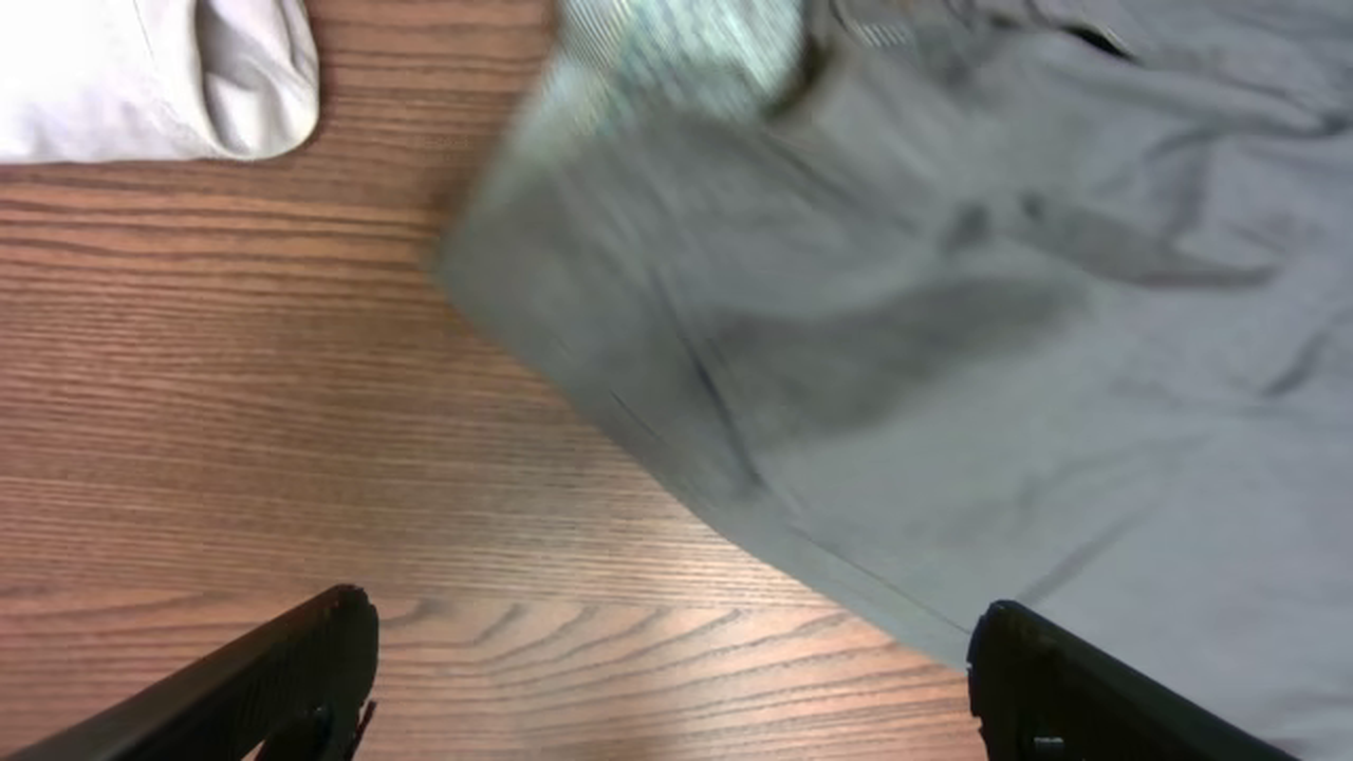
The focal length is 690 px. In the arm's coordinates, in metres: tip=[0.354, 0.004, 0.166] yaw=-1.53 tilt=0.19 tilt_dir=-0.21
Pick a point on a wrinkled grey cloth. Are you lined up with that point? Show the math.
Wrinkled grey cloth: pixel (941, 313)
Where the gripper would land: (656, 347)
Offset right in the picture ≈ 0.110 m
Offset up in the picture ≈ 0.014 m
Picture right, in the arm's axes = (cos(yaw), sin(yaw)) = (cos(-1.53), sin(-1.53)) = (0.041, -0.999)
Picture up, in the arm's axes = (-sin(yaw), cos(yaw)) = (0.999, 0.041)
Move = offset right * picture right + offset up * picture up = 0.110 * (0.041, -0.999) + 0.014 * (0.999, 0.041) = (0.018, -0.109) m
New position = tip + move = (0.354, 0.004) + (0.018, -0.109) = (0.372, -0.105) m
Length of the move = sqrt(0.018^2 + (-0.109)^2) = 0.110 m
Lined up (within 0.02 m)? 0.110 >= 0.02, so no
